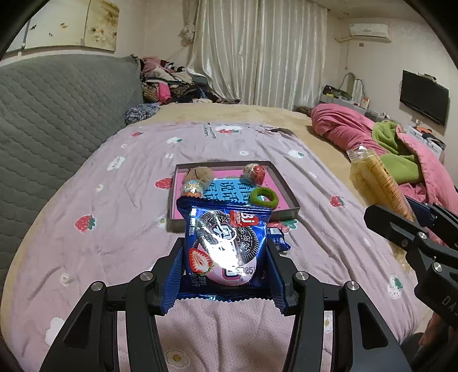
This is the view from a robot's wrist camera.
Measured from the camera, is the blue cookie packet farther or closer than the red foil candy?
Answer: Closer.
i need to know: does the shallow dark box @ (289,195) go farther from the camera or closer to the camera when it's moved to the blue cookie packet?
Answer: Closer.
the spot where the foil-wrapped sweet @ (192,189) is: what camera-relative move (left/right, up/down, forward/back) gets the red foil candy @ (255,173) there?
Answer: Left 6.2 inches, then down 1.8 inches, then back 3.0 inches.
Relative to the shallow dark box @ (289,195), which way is the foil-wrapped sweet in the photo: right or left?
Answer: Left.
Would the red foil candy be too wide to fit between fingers spread 5 inches apart?
Answer: No.
To land on the red foil candy, should the blue cookie packet move up or down on screen?
Answer: Up.
